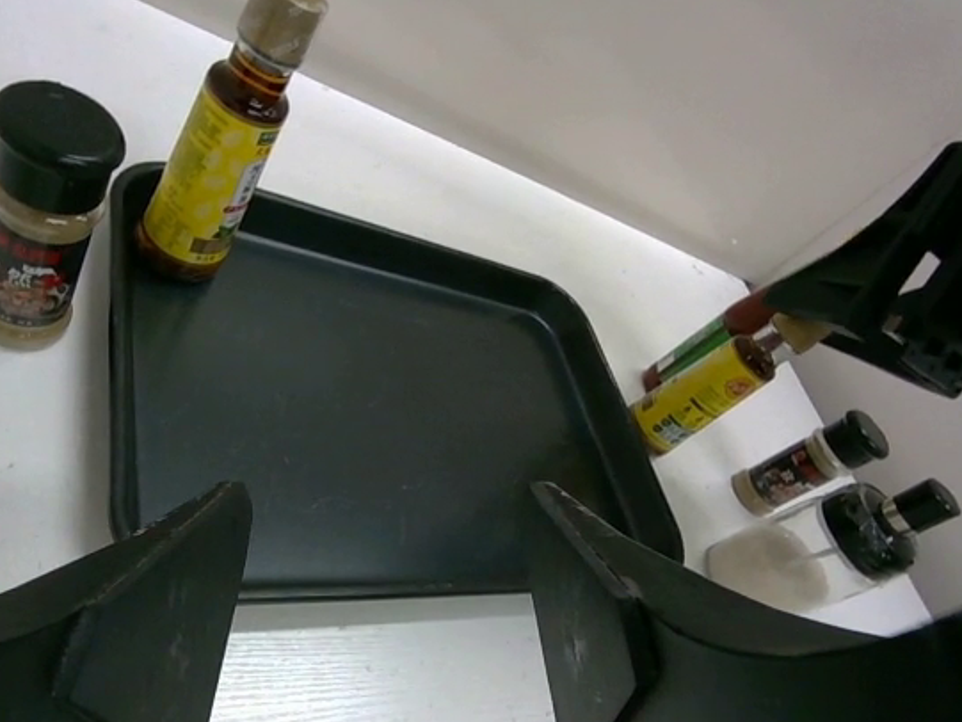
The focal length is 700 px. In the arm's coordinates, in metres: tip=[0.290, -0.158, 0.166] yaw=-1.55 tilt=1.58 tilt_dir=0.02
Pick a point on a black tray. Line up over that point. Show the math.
Black tray: pixel (388, 383)
Where the gripper would land: (163, 699)
Gap right in the image ≈ 0.087 m
Gap up in the image ≈ 0.193 m
Image right, in the arm's axes = (cos(yaw), sin(yaw)) = (cos(-1.55), sin(-1.55)) = (0.021, -1.000)
Image up, in the arm's axes = (-sin(yaw), cos(yaw)) = (1.000, 0.021)
Move = gap right · image right + gap up · image up = 0.087 · (0.021, -1.000) + 0.193 · (1.000, 0.021) = (0.195, -0.083) m
Goal = tip + move = (0.290, -0.158) + (0.195, -0.083) = (0.485, -0.241) m
Distance to move = √(0.195² + (-0.083)²) = 0.212 m
Lined up before moving (within 0.02 m)? 0.212 ≥ 0.02, so no
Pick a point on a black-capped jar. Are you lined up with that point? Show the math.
Black-capped jar: pixel (59, 144)
Where the gripper would land: (163, 699)
Gap right in the image ≈ -0.096 m
Gap up in the image ≈ 0.128 m
Image right, in the arm's axes = (cos(yaw), sin(yaw)) = (cos(-1.55), sin(-1.55)) = (0.021, -1.000)
Image up, in the arm's axes = (-sin(yaw), cos(yaw)) = (1.000, 0.021)
Move = gap right · image right + gap up · image up = -0.096 · (0.021, -1.000) + 0.128 · (1.000, 0.021) = (0.126, 0.099) m
Goal = tip + move = (0.290, -0.158) + (0.126, 0.099) = (0.416, -0.059) m
Distance to move = √(0.126² + 0.099²) = 0.160 m
Lined up (within 0.02 m)? 0.160 ≥ 0.02, so no
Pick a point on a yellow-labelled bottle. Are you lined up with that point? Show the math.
Yellow-labelled bottle: pixel (214, 169)
Where the gripper would land: (163, 699)
Gap right in the image ≈ -0.047 m, ignoring height (the point only appears right of the landing spot because of the viewpoint)
Gap up in the image ≈ 0.199 m
Image right, in the arm's axes = (cos(yaw), sin(yaw)) = (cos(-1.55), sin(-1.55)) = (0.021, -1.000)
Image up, in the arm's axes = (-sin(yaw), cos(yaw)) = (1.000, 0.021)
Move = gap right · image right + gap up · image up = -0.047 · (0.021, -1.000) + 0.199 · (1.000, 0.021) = (0.198, 0.051) m
Goal = tip + move = (0.290, -0.158) + (0.198, 0.051) = (0.488, -0.107) m
Distance to move = √(0.198² + 0.051²) = 0.204 m
Lined up (within 0.02 m)? 0.204 ≥ 0.02, so no
